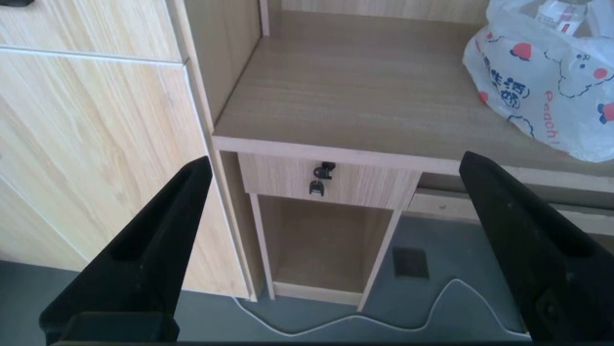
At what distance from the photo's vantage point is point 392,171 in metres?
0.464

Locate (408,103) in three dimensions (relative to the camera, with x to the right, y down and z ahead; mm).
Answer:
(156, -107, 503)

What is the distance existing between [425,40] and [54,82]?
0.613 metres

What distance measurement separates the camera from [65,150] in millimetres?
497

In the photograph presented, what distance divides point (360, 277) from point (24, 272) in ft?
3.180

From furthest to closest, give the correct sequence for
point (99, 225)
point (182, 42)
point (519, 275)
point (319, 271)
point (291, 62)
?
point (319, 271), point (99, 225), point (291, 62), point (182, 42), point (519, 275)

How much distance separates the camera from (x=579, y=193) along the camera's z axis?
474mm

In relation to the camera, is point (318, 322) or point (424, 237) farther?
point (424, 237)

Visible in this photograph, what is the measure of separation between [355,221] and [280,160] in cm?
54.7

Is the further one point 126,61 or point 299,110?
point 299,110

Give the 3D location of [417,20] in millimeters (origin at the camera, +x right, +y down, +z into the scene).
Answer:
(232, -323, 690)

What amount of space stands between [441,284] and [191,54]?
91.6cm

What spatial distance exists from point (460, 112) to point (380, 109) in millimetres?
122

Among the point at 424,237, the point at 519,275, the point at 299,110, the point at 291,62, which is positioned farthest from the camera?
the point at 424,237

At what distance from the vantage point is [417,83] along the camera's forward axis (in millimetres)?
539

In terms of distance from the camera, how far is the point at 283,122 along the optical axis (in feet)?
1.514

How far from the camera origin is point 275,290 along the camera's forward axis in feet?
2.901

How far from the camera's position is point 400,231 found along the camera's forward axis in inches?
41.71

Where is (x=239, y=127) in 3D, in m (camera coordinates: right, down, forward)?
(-0.096, -0.063, 0.452)

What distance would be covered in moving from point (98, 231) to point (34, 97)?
0.348 metres

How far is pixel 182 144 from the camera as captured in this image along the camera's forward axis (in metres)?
0.457

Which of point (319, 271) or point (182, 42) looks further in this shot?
point (319, 271)

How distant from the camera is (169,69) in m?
0.372
